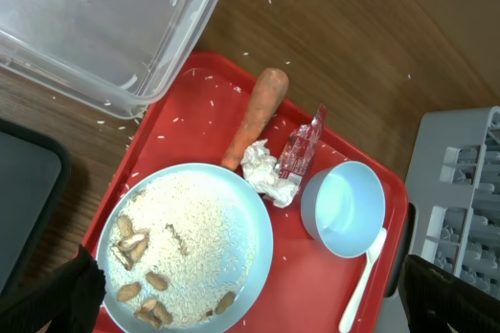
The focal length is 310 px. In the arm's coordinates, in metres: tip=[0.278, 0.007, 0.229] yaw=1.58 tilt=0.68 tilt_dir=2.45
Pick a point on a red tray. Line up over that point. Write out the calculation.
Red tray: pixel (311, 281)
Where the gripper would land: (139, 204)
Offset right in the picture ≈ 0.219 m
Offset up in the picture ≈ -0.109 m
Picture right, in the arm's axes = (cos(yaw), sin(yaw)) = (cos(1.58), sin(1.58)) = (-0.009, 1.000)
Picture up, in the arm's axes = (-sin(yaw), cos(yaw)) = (-1.000, -0.009)
Move = offset right * picture right + offset up * picture up = 0.219 * (-0.009, 1.000) + (-0.109) * (-1.000, -0.009) = (0.107, 0.220) m
New position = tip + move = (0.278, 0.007) + (0.107, 0.220) = (0.385, 0.227) m
Distance to move = sqrt(0.107^2 + 0.220^2) = 0.245 m
Lined up before the move (within 0.02 m)? 0.245 >= 0.02, so no
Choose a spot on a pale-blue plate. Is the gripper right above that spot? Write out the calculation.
Pale-blue plate: pixel (247, 211)
Where the gripper would land: (139, 204)
Offset right in the picture ≈ 0.117 m
Offset up in the picture ≈ -0.011 m
Picture right, in the arm's axes = (cos(yaw), sin(yaw)) = (cos(1.58), sin(1.58)) = (-0.009, 1.000)
Picture up, in the arm's axes = (-sin(yaw), cos(yaw)) = (-1.000, -0.009)
Move = offset right * picture right + offset up * picture up = 0.117 * (-0.009, 1.000) + (-0.011) * (-1.000, -0.009) = (0.010, 0.117) m
New position = tip + move = (0.278, 0.007) + (0.010, 0.117) = (0.288, 0.124) m
Distance to move = sqrt(0.010^2 + 0.117^2) = 0.117 m
Lined up (within 0.02 m)? 0.117 >= 0.02, so no
